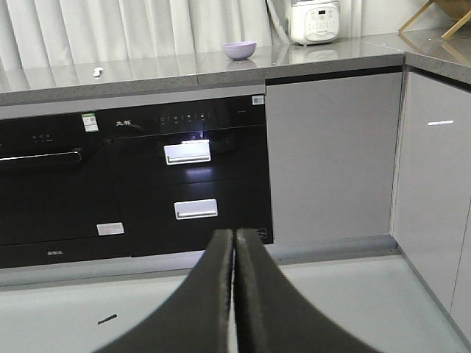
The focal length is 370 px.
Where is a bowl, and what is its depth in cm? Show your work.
Pixel: (239, 49)
Opposite edges: (225, 52), (255, 49)
Size in pixels = sqrt((255 - 225)^2 + (52 - 49)^2) = 30 px
Physical size ≈ 11.3 cm
Depth = focal length * physical size / size in pixels = 370 * 11.3 / 30 = 139.4 cm
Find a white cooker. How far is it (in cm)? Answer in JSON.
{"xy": [316, 20], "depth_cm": 154.1}
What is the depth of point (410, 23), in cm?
170.9
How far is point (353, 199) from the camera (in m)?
1.439
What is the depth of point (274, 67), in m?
1.196
